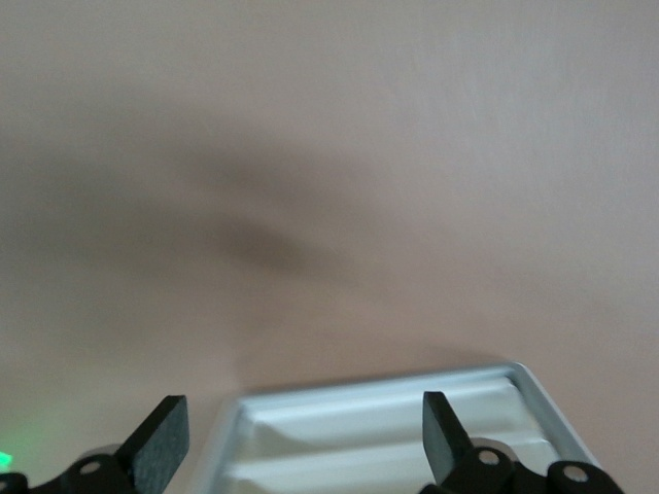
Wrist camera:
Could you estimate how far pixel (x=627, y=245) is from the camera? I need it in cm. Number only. 32.9
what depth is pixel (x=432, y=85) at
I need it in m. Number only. 0.295
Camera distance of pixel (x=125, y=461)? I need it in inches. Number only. 4.4
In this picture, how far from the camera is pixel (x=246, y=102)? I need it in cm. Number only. 30.5
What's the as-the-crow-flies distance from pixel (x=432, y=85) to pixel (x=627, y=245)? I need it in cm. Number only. 21.1
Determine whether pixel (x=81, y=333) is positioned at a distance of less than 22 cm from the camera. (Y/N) N
